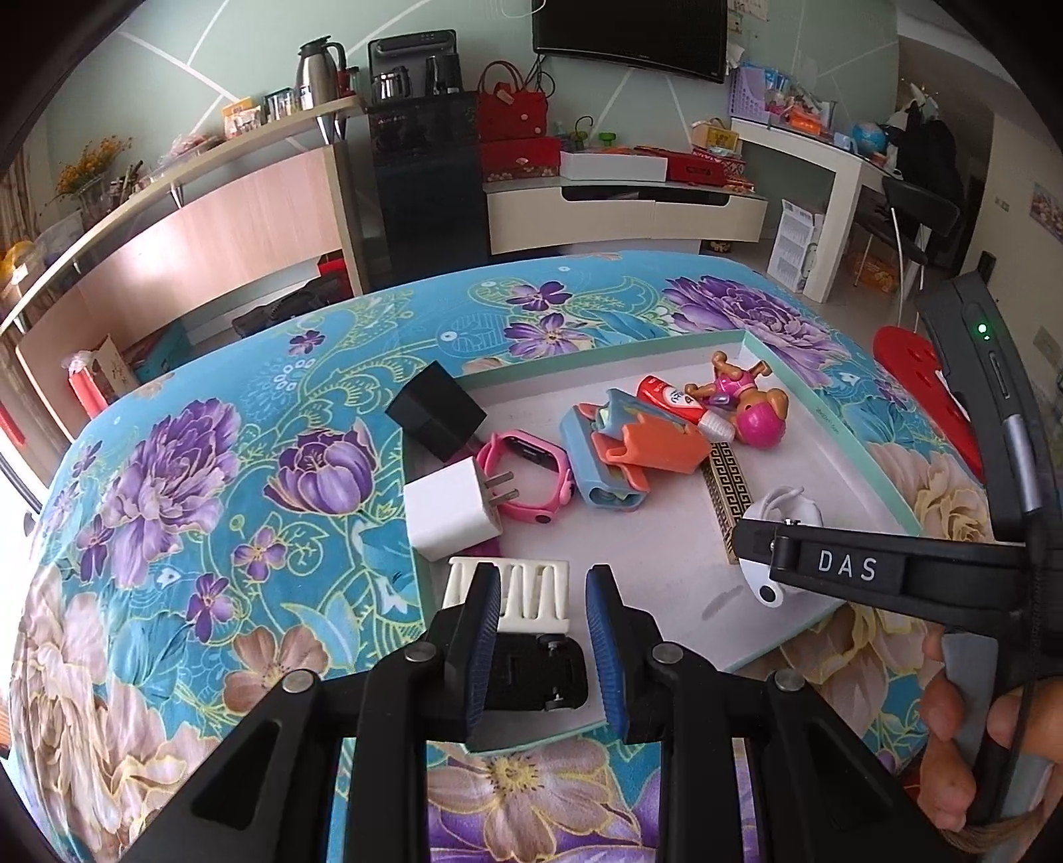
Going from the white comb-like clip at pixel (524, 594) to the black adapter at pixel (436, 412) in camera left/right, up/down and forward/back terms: 5.5 centimeters to the left, 8.3 centimeters up and 7.6 centimeters forward.
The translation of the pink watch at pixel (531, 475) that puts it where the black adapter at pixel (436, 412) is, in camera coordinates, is 5.6 centimeters to the left, 3.7 centimeters up and 1.9 centimeters back.
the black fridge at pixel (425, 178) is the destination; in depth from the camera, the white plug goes farther
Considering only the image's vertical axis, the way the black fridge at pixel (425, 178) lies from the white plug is up.
